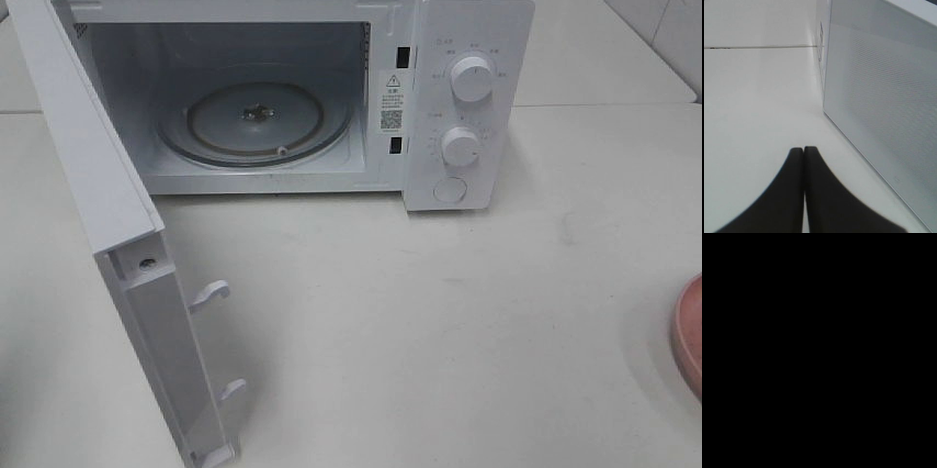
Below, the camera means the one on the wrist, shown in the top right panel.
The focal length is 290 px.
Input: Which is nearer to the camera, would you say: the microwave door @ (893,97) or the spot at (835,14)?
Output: The microwave door @ (893,97)
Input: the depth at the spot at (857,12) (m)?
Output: Roughly 0.277 m
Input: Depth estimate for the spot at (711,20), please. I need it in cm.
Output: Roughly 61.8 cm
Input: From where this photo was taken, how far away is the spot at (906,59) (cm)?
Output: Roughly 23.9 cm
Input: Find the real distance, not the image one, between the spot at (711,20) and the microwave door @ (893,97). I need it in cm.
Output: Roughly 49.4 cm
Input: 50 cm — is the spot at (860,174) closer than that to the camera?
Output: Yes
